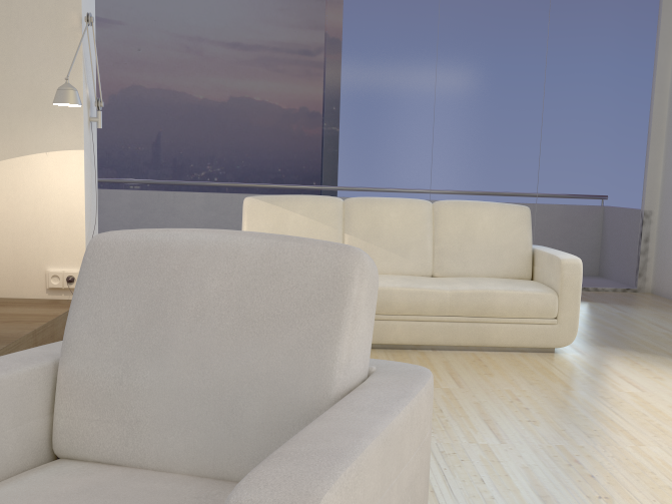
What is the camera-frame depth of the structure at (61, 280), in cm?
553.7
